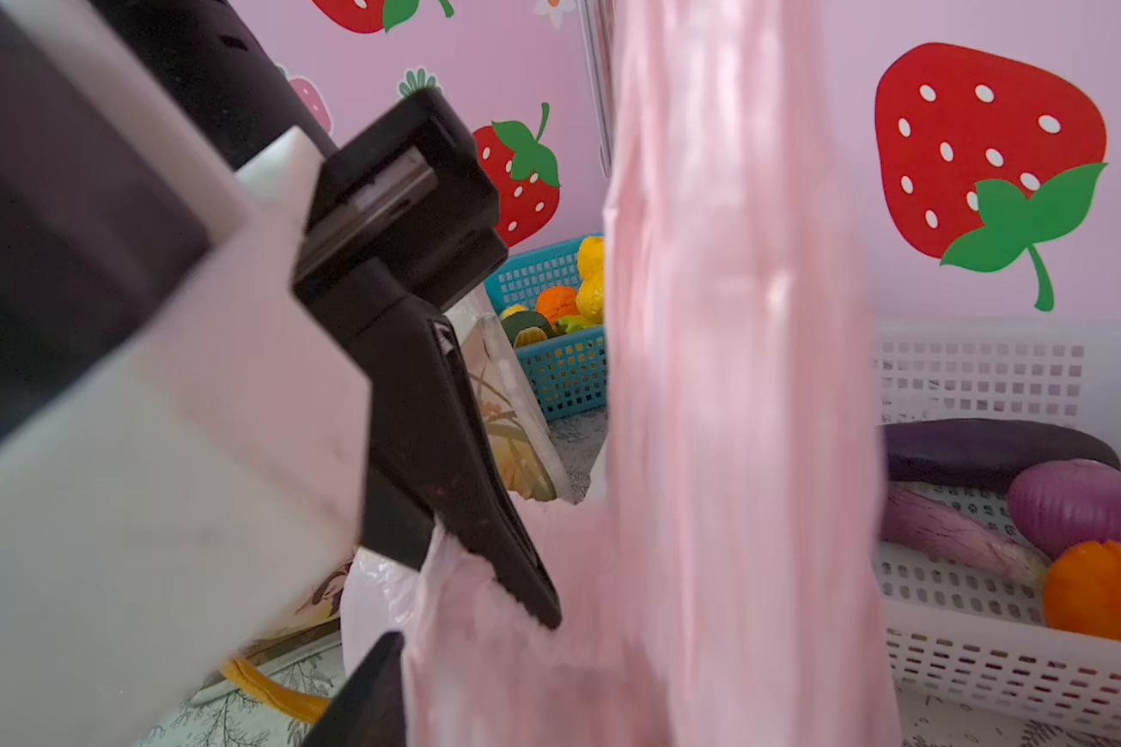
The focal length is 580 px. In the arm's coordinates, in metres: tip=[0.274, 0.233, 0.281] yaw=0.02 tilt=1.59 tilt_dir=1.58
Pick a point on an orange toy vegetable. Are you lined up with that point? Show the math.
Orange toy vegetable: at (1116, 593)
Going straight down, the gripper lands: below the image
Gap right in the image ≈ 0.254 m
Gap up in the image ≈ 0.140 m
Image right, in the arm's axes = (cos(yaw), sin(yaw)) = (cos(0.02), sin(0.02)) = (1.000, 0.020)
Image up, in the arm's axes = (-sin(yaw), cos(yaw)) = (-0.020, 1.000)
Move = gap right × image right + gap up × image up = 0.254 × (1.000, 0.020) + 0.140 × (-0.020, 1.000) = (0.251, 0.145) m
New position = tip + move = (0.274, 0.233) + (0.251, 0.145) = (0.525, 0.378) m
Length of the move = √(0.251² + 0.145²) = 0.290 m
Lined up (within 0.02 m)? 0.290 ≥ 0.02, so no
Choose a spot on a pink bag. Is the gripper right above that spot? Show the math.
Pink bag: at (727, 646)
Going straight down, the gripper lands: below the image
Gap right in the image ≈ 0.028 m
Gap up in the image ≈ -0.004 m
Image right, in the arm's axes = (cos(yaw), sin(yaw)) = (cos(0.02), sin(0.02)) = (1.000, 0.020)
Image up, in the arm's axes = (-sin(yaw), cos(yaw)) = (-0.020, 1.000)
Move = gap right × image right + gap up × image up = 0.028 × (1.000, 0.020) + (-0.004) × (-0.020, 1.000) = (0.028, -0.003) m
New position = tip + move = (0.274, 0.233) + (0.028, -0.003) = (0.302, 0.230) m
Length of the move = √(0.028² + (-0.003)²) = 0.028 m
Lined up (within 0.02 m)? 0.028 ≥ 0.02, so no
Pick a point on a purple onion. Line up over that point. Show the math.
Purple onion: at (1075, 501)
Going straight down, the gripper lands: below the image
Gap right in the image ≈ 0.276 m
Gap up in the image ≈ 0.193 m
Image right, in the arm's axes = (cos(yaw), sin(yaw)) = (cos(0.02), sin(0.02)) = (1.000, 0.020)
Image up, in the arm's axes = (-sin(yaw), cos(yaw)) = (-0.020, 1.000)
Move = gap right × image right + gap up × image up = 0.276 × (1.000, 0.020) + 0.193 × (-0.020, 1.000) = (0.272, 0.199) m
New position = tip + move = (0.274, 0.233) + (0.272, 0.199) = (0.546, 0.432) m
Length of the move = √(0.272² + 0.199²) = 0.337 m
Lined up before moving (within 0.02 m)? 0.337 ≥ 0.02, so no
